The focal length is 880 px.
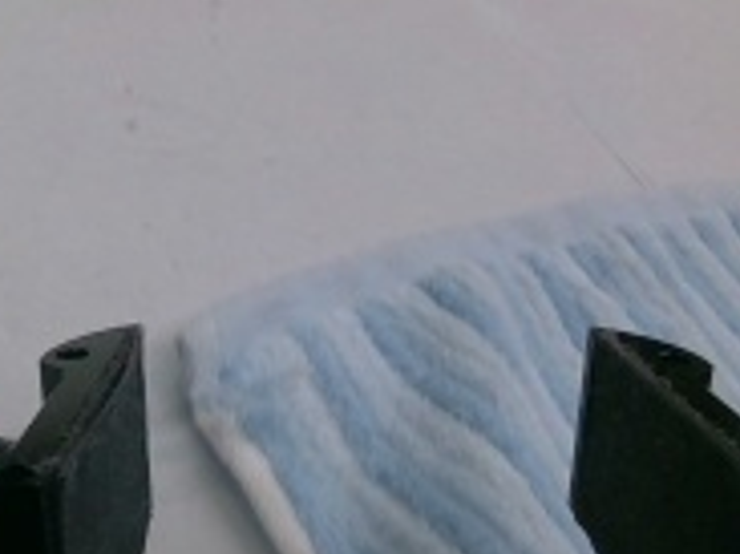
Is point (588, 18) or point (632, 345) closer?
point (632, 345)

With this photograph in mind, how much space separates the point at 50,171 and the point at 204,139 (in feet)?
0.129

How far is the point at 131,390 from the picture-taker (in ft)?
0.292

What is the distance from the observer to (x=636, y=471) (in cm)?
9.4

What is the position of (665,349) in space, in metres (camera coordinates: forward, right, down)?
(0.101, 0.032, 0.008)

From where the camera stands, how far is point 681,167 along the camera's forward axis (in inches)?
11.44

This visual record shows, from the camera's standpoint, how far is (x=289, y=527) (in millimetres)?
145

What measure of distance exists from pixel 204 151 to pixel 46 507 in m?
0.141

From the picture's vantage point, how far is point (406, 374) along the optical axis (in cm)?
18.0

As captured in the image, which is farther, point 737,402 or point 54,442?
point 737,402

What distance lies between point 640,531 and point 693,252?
0.182 m

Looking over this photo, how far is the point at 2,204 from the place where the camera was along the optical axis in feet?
0.535

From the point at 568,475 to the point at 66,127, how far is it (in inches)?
5.01

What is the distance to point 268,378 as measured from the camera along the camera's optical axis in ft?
0.536

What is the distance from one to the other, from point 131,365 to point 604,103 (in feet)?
0.784

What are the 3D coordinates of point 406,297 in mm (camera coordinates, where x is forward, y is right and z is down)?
(195, 7, 5)

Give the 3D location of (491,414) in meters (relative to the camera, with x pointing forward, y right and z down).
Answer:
(0.182, 0.024, 0.029)

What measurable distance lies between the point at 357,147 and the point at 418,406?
7.7 centimetres

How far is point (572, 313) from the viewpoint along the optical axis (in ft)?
0.711

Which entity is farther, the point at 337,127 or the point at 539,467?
the point at 337,127

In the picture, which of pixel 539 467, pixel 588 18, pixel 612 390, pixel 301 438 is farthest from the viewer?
pixel 588 18

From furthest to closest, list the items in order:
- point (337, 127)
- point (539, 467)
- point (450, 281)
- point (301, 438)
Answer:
point (337, 127)
point (450, 281)
point (539, 467)
point (301, 438)

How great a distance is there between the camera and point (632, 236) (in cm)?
25.1
